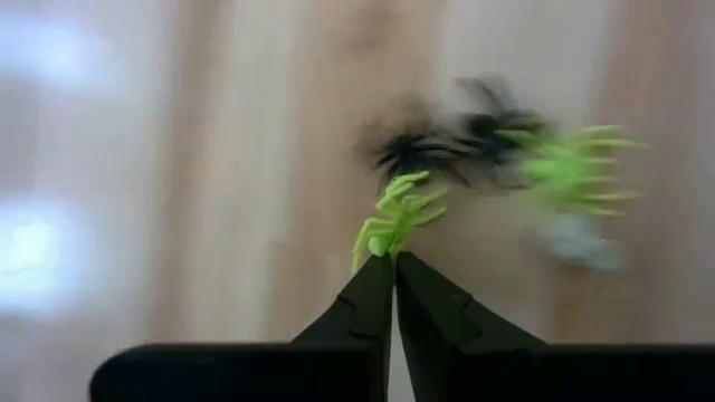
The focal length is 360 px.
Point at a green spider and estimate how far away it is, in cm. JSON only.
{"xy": [564, 173], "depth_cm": 9.8}
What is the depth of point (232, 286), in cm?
12.0
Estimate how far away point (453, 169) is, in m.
0.103
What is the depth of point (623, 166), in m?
0.097
